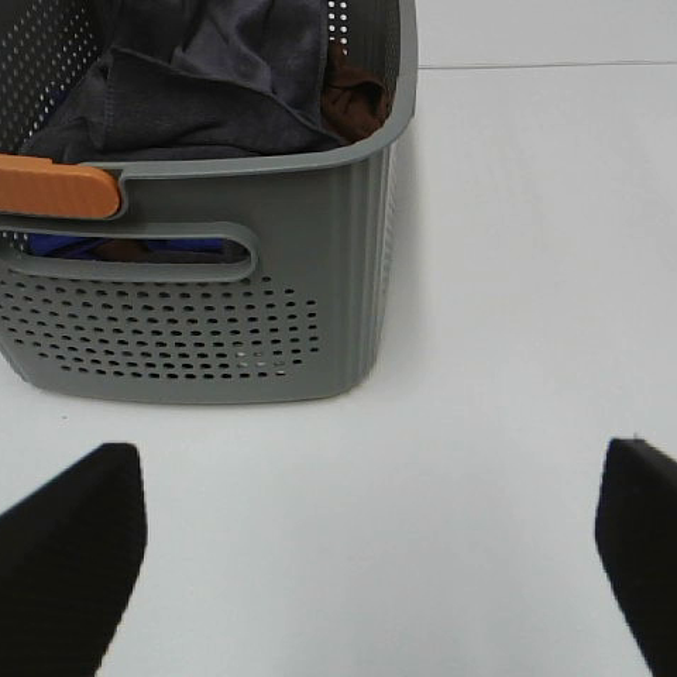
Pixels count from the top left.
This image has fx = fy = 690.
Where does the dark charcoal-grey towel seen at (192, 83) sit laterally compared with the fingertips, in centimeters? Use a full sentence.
Relative to the jaws, the side-to-side position of the dark charcoal-grey towel seen at (192, 83) is 10.8 centimeters to the left.

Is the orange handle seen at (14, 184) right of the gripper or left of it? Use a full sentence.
To reach the orange handle seen at (14, 184), the hand has to go left.

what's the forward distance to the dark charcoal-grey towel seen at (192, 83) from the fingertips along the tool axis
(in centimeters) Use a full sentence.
The dark charcoal-grey towel seen at (192, 83) lies ahead of the gripper tips, along the gripper axis, by 36.6 centimeters.

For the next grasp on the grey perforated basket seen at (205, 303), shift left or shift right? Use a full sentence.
From the hand's current position, the grey perforated basket seen at (205, 303) is to the left.

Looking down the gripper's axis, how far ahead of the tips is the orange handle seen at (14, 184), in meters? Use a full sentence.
To be level with the orange handle seen at (14, 184), the gripper must still advance 0.181 meters.

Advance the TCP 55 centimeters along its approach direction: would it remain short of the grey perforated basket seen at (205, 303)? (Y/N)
N

